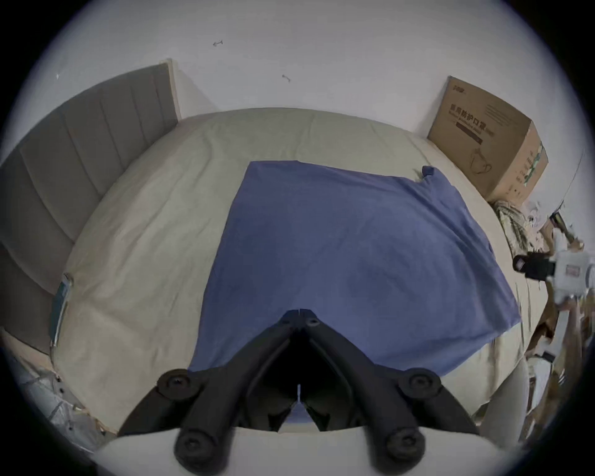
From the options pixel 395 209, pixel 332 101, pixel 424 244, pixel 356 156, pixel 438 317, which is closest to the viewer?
pixel 438 317

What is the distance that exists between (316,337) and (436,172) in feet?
1.876

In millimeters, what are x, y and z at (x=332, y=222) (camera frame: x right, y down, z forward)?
(57, -28, 285)

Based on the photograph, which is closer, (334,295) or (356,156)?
(334,295)

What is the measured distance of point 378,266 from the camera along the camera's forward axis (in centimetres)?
24.2

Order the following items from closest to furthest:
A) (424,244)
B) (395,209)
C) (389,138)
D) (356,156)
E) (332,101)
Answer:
(424,244)
(395,209)
(356,156)
(389,138)
(332,101)

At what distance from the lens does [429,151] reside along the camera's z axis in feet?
2.061

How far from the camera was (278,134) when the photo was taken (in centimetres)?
48.9

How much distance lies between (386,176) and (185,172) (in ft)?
1.636

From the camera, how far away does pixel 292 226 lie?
0.896 ft

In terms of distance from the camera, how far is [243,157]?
0.388m

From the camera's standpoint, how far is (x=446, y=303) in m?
0.209

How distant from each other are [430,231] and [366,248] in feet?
0.583

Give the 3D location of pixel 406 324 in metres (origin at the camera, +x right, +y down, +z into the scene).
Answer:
(0.147, 0.117, 0.192)

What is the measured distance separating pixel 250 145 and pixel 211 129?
258 mm

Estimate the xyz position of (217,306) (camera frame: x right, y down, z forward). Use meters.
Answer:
(-0.098, 0.082, 0.191)

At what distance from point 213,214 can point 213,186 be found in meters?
0.082

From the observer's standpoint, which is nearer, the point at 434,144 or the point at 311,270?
the point at 311,270

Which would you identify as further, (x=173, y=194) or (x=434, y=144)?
(x=434, y=144)

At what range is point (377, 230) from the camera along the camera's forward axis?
0.932 ft

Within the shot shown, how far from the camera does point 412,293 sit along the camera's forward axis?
22.0cm

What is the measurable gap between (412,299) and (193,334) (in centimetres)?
29.9

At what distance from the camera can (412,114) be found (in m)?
0.727
